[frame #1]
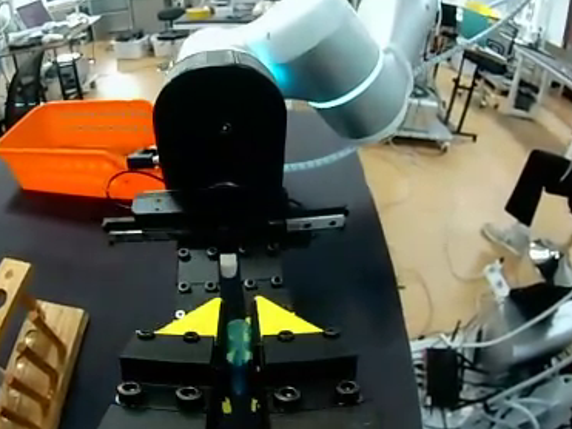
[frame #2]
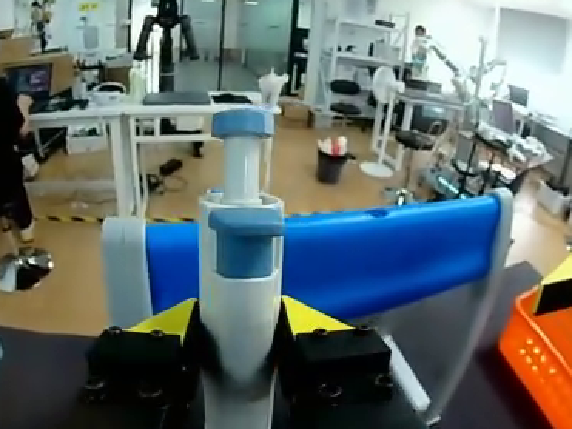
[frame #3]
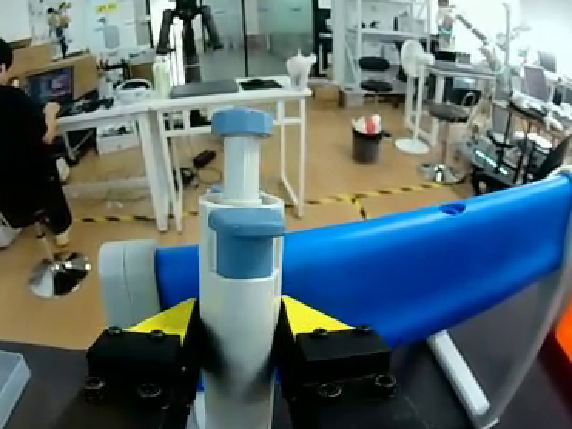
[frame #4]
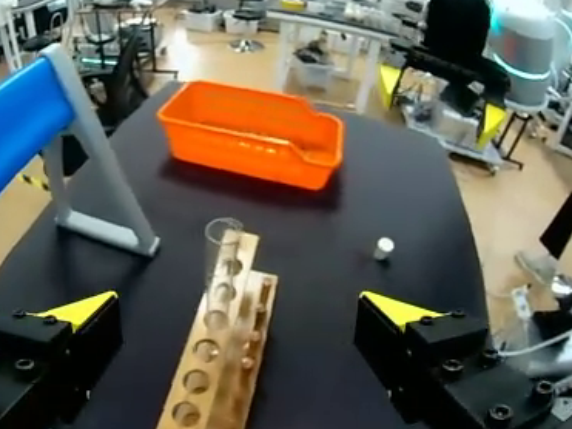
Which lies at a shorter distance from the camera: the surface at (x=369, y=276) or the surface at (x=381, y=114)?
Closer: the surface at (x=369, y=276)
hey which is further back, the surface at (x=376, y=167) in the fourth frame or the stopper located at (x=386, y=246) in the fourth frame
The farther one is the surface at (x=376, y=167) in the fourth frame.
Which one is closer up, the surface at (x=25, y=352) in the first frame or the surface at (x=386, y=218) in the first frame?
It looks like the surface at (x=25, y=352) in the first frame is nearer.
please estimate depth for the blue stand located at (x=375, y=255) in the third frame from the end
It's about 19.2 centimetres away.
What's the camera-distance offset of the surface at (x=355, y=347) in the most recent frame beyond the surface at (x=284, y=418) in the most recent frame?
Roughly 6.7 centimetres.
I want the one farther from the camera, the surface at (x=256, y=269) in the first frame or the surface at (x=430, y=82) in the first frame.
It would be the surface at (x=430, y=82) in the first frame.
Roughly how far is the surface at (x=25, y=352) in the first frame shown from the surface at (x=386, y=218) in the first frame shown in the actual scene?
It comes to 155.0 centimetres.
